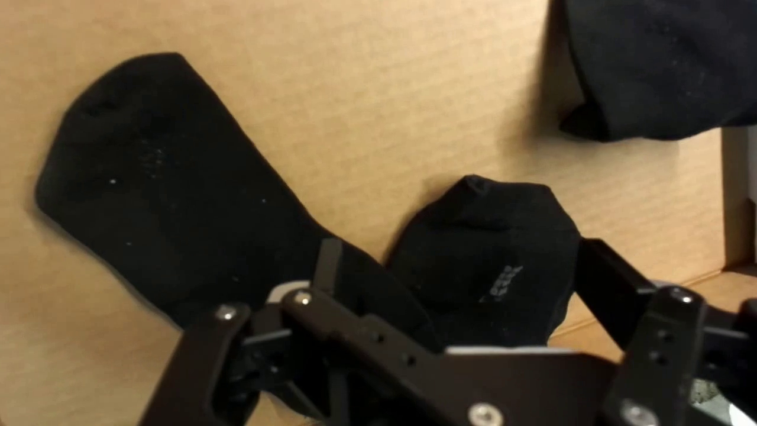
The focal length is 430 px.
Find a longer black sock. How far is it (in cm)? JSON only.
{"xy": [188, 202], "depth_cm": 17.7}
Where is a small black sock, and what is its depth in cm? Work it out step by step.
Pixel: (496, 236)
Edge pixels: (430, 317), (566, 213)
Span in pixels = sqrt((566 - 430)**2 + (317 - 213)**2) = 171 px
True span ~ 8.1 cm
Depth = focal length * true span / span in pixels = 430 * 8.1 / 171 = 20.4 cm
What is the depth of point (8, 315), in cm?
18.6
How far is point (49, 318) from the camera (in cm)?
18.9
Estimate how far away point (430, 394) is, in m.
0.07
